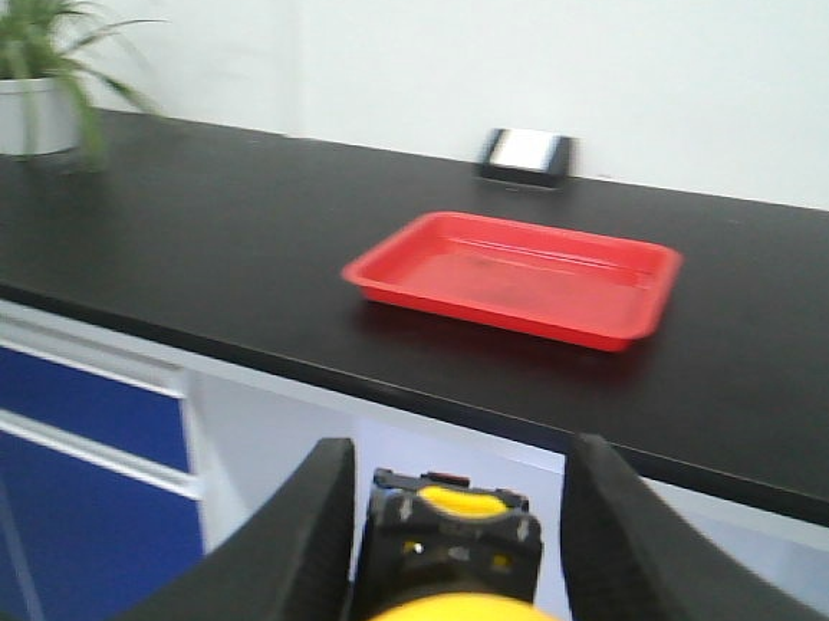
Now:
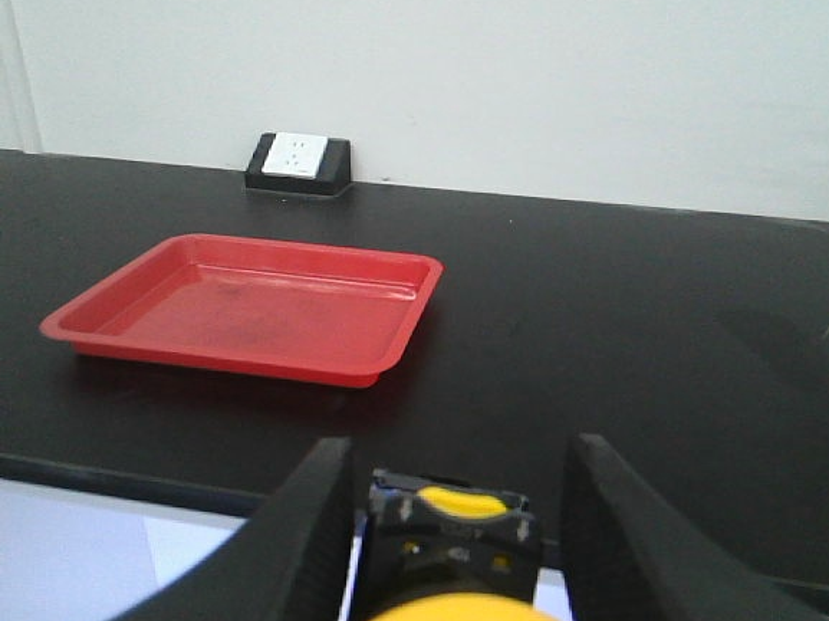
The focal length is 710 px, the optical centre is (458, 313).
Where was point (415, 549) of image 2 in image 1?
moved
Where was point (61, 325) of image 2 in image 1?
[357, 273]
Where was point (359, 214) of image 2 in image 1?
[584, 206]
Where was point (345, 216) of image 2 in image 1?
[571, 207]
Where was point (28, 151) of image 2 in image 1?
[292, 135]
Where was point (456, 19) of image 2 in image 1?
[695, 26]
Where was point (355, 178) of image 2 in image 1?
[574, 174]
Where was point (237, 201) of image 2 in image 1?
[473, 188]
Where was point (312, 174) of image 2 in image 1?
[538, 167]
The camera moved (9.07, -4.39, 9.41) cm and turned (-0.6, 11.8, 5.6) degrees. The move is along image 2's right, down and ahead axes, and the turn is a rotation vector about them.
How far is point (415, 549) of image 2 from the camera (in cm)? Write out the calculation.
Match in image 1: it moved, so can't triangulate
Depth by eye ≈ 10.6 cm
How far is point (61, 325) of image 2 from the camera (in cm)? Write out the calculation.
Match in image 1: (357, 273)
Lens distortion: small
Corrected for the turn = (357, 273) rotated by (0.6, -11.8, -5.6) degrees = (197, 281)
Disparity in x = 197 − 61 = 136 px
Pixels from centre = 197 − 458 = -261 px
Depth = (focal length × move right − pixels from centre × move ahead) / disparity = (710 × 9.07 − (-261) × 9.41) / 136 = (6439.7 − (-2456.01)) / 136 = 8895.71 / 136 = 65.4 cm
